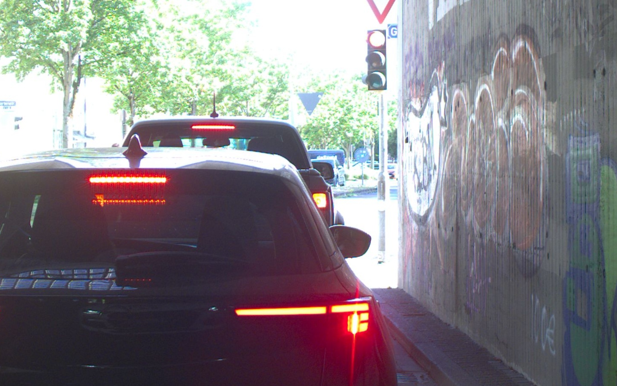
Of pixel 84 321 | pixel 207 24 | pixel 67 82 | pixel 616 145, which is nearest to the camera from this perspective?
pixel 84 321

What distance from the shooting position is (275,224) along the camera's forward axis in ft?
15.3

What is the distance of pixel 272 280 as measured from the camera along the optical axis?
4524mm

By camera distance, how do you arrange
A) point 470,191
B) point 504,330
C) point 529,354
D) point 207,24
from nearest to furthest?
point 529,354
point 504,330
point 470,191
point 207,24

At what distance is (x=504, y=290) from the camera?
34.3 ft

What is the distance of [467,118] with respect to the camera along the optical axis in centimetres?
1202

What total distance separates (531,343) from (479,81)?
2677mm

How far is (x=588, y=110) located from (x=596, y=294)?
3.22 feet

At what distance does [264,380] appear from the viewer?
436 cm

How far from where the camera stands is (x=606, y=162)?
756cm

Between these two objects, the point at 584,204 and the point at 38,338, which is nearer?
the point at 38,338

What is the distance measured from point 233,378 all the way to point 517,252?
572cm

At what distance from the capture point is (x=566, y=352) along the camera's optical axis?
8.40m

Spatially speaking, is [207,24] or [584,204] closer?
[584,204]

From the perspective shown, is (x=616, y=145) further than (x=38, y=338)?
Yes

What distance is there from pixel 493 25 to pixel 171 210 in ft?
21.5

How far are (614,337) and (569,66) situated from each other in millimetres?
1766

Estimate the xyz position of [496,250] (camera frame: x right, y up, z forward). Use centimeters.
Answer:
(138, -42, 1081)

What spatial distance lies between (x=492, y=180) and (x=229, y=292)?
6.66 metres

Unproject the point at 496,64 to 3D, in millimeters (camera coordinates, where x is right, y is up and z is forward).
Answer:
(1366, 932, 10732)

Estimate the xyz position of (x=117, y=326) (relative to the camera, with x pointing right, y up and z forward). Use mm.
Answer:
(-556, -385, 4264)

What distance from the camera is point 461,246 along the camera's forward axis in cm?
1233

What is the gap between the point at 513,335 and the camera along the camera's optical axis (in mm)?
10080
